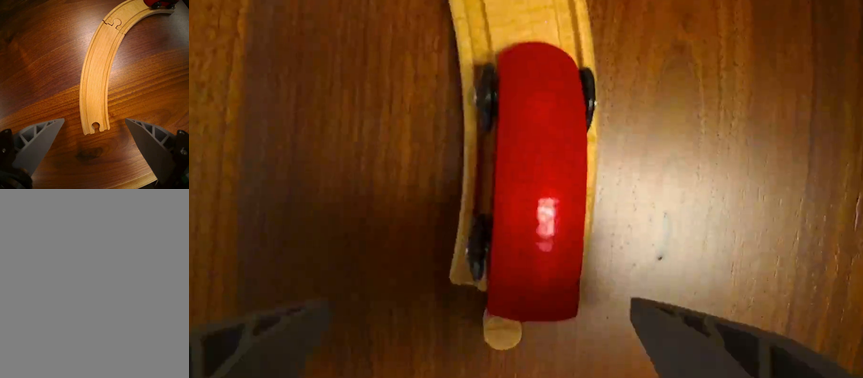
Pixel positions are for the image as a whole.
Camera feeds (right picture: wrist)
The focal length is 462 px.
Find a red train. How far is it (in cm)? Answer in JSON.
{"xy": [537, 178], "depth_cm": 11.5}
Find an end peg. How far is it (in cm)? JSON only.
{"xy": [501, 333], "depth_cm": 14.7}
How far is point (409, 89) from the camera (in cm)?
14.6
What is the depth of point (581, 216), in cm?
11.8
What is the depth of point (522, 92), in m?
0.119
